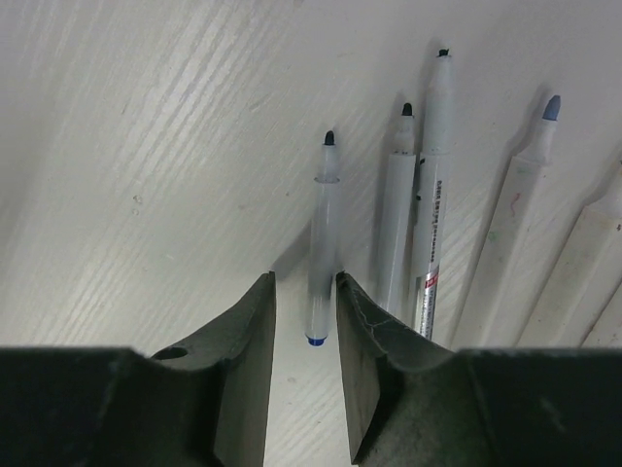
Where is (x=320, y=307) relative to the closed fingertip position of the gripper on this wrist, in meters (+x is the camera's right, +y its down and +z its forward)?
(0.006, 0.013, 0.006)

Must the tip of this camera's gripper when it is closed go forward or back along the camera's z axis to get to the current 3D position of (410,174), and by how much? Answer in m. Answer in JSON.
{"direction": "back", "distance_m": 0.020}

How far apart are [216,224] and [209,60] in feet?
0.186

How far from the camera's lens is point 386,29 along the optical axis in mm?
114

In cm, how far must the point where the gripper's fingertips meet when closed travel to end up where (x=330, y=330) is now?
2.9

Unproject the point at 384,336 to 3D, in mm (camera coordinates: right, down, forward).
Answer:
(17, 23, 85)

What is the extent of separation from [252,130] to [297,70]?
0.081ft

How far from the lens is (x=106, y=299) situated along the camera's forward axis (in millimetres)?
161

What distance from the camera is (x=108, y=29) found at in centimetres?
11.7

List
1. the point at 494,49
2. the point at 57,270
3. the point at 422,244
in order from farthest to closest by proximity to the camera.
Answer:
the point at 57,270 > the point at 422,244 > the point at 494,49

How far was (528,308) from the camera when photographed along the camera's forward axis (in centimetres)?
15.4

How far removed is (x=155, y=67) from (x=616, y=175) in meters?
0.158

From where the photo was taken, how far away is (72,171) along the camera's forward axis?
0.138 metres

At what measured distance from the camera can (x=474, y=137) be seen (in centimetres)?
12.6

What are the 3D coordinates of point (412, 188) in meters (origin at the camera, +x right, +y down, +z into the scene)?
(0.036, -0.016, 0.133)

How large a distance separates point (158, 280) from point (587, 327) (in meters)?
0.179

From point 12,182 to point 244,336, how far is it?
0.119 metres

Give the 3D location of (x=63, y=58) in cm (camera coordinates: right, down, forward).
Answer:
(-8.0, -5.7, 12.2)

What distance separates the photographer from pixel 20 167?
0.452 feet

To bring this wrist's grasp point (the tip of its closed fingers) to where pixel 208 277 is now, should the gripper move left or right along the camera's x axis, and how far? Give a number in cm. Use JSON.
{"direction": "left", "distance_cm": 4.0}

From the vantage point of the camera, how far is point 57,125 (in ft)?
0.429

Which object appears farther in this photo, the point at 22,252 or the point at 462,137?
the point at 22,252

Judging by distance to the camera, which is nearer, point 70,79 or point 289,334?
point 70,79

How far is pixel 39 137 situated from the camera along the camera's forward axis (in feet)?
0.436

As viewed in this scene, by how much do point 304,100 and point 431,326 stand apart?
0.099 m

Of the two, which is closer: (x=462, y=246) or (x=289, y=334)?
(x=462, y=246)

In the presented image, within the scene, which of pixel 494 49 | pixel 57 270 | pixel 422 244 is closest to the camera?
pixel 494 49
